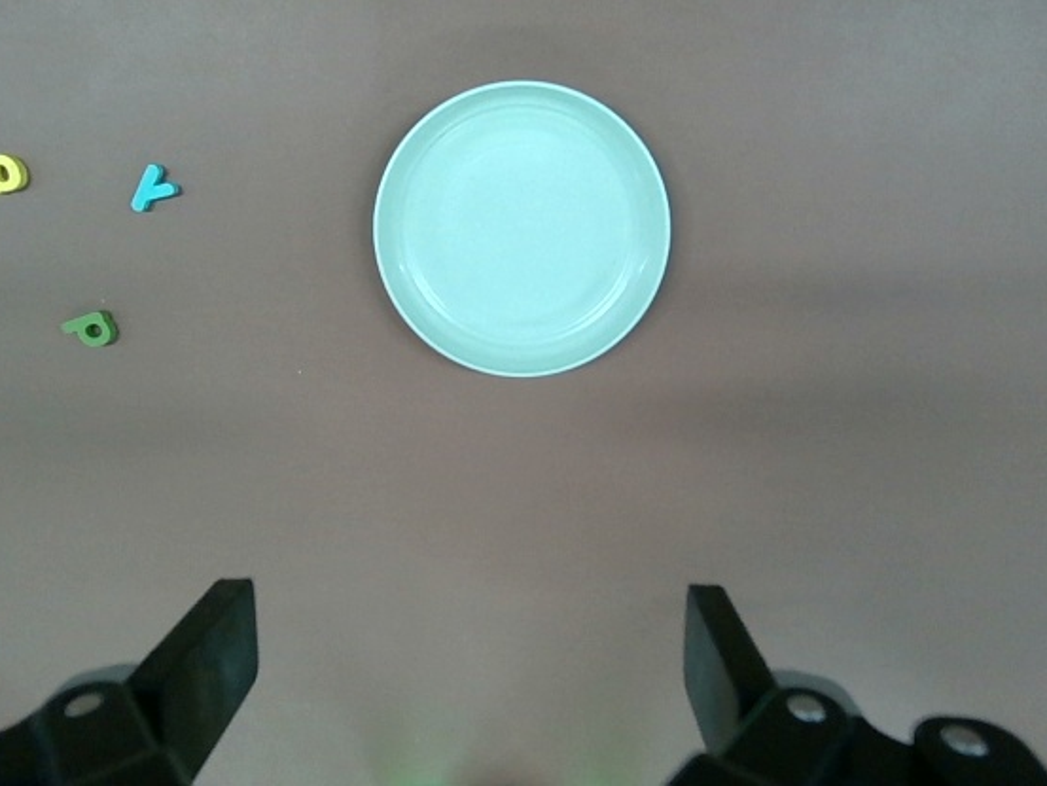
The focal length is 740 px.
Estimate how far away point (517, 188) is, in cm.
49.9
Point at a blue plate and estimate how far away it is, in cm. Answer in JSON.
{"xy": [523, 226], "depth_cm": 50.6}
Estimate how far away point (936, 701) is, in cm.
62.7
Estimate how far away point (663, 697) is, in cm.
62.4
